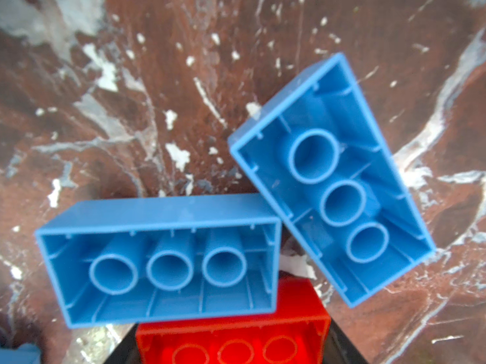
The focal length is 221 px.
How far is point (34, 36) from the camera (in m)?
0.062
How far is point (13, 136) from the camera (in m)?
0.070
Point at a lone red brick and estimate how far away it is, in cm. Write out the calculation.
Location: (234, 353)
Opposite edges: (138, 346), (328, 328)
Apparent size = sqrt((328 - 138)**2 + (346 - 328)**2) = 191 px
Real size ~ 6.4 cm
Depth = focal length * real size / apparent size = 221 * 6.4 / 191 = 7.4 cm
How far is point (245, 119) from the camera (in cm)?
7.4
